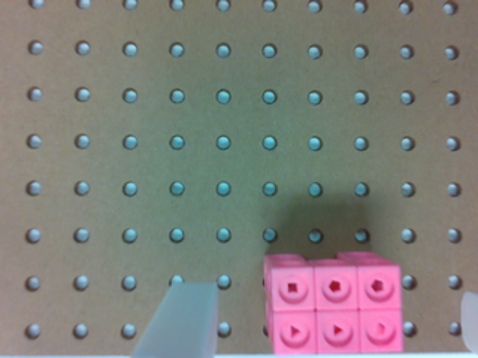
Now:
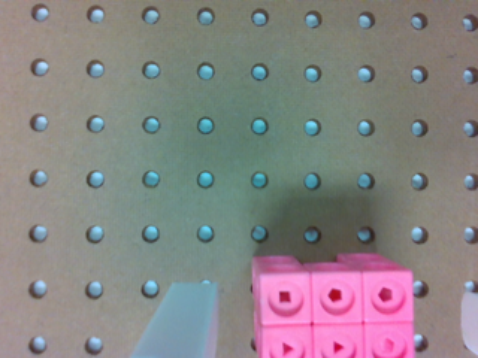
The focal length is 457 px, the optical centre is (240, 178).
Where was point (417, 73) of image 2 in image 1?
[405, 96]
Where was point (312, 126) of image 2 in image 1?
[315, 142]
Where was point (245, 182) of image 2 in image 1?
[258, 191]
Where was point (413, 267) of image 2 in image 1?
[402, 264]
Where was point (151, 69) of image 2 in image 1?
[177, 94]
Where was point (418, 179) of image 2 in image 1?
[407, 188]
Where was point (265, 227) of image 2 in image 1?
[274, 229]
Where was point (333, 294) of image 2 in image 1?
[333, 285]
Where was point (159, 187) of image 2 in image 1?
[183, 195]
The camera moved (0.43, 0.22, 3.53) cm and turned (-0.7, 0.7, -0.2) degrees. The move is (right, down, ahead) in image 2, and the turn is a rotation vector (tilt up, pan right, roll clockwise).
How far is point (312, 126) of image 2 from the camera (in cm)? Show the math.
Same point in image 1: (315, 142)
Lens distortion: small
With the camera's turn undone = (315, 142) rotated by (0.7, -0.7, 0.2) degrees = (309, 137)
Disparity in y = 137 - 126 = 11 px
Pixels from centre = 137 - 178 = -41 px
Depth = (focal length · move down - pixels from centre · move ahead) / disparity = (457 · 0.22 - (-41) · 3.53) / 11 = (100.54 - (-144.73)) / 11 = 245.27 / 11 = 22.3 cm
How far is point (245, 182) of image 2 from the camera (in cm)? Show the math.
Same point in image 1: (258, 191)
Lens distortion: small
With the camera's turn undone = (258, 191) rotated by (0.7, -0.7, 0.2) degrees = (252, 185)
Disparity in x = 252 - 245 = 7 px, too small to triangulate
Depth by eye ≈ 21.5 cm
